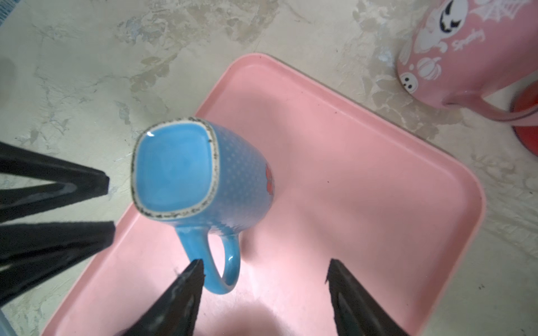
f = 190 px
Question: Would the blue mug at (202, 186) have a smaller row number than the pink mug at (469, 50) in an image array where row 0 is the top?
Answer: no

Question: A scan reads the image's pixels row by row starting from the top. Which does it reach first, the blue mug at (202, 186) or the pink mug at (469, 50)?
Answer: the pink mug

Question: For someone looking through this camera's viewfinder, is the pink tray at (378, 203) on their left or right?
Answer: right

